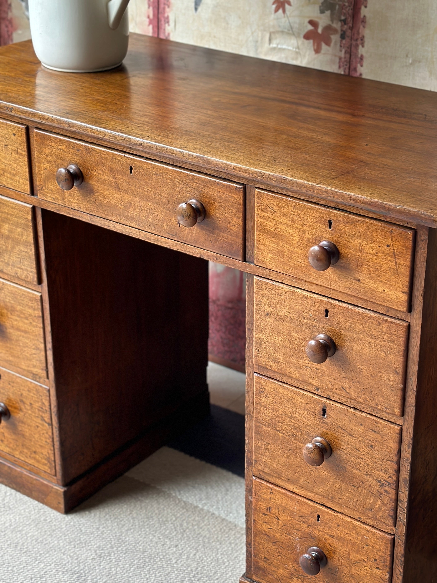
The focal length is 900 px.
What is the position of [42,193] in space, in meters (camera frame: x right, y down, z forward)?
(-0.32, -0.18, 1.64)

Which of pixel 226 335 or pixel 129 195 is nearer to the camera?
pixel 129 195

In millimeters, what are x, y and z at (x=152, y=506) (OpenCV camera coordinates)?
(-143, 464, 1940)

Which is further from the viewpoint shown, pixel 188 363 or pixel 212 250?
pixel 188 363

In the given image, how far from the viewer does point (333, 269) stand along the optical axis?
1.29 metres

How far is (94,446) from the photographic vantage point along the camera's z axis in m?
1.95

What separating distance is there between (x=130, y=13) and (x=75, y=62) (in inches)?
21.7

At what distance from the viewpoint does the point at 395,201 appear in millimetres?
1195

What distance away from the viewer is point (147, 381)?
2067 millimetres

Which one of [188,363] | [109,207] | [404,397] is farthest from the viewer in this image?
[188,363]

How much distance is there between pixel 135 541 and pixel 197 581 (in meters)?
0.17

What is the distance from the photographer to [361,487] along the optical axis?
1402mm

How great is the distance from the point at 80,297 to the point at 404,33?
2.77 ft

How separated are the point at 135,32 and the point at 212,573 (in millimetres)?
1300

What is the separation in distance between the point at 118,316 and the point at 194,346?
32 centimetres

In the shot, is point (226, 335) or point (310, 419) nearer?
point (310, 419)

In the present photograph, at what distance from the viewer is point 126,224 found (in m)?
1.53

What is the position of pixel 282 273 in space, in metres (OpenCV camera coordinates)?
(0.10, -0.03, 1.36)

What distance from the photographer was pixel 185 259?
6.78ft

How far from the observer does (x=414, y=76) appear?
1.83 meters

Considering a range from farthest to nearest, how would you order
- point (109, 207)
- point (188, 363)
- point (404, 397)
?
point (188, 363) > point (109, 207) > point (404, 397)

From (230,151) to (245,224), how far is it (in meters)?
0.11

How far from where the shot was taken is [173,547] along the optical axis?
5.97 feet
